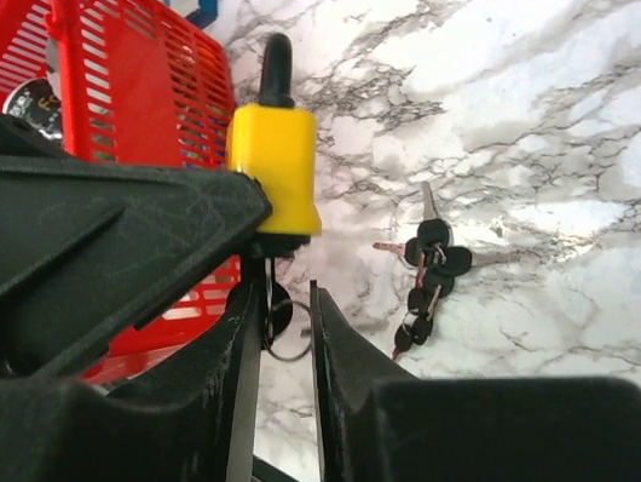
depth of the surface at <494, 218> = 38.5 cm
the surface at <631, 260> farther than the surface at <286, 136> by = 20.0 cm
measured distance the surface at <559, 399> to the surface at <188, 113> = 52.1 cm
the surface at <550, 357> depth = 35.0 cm
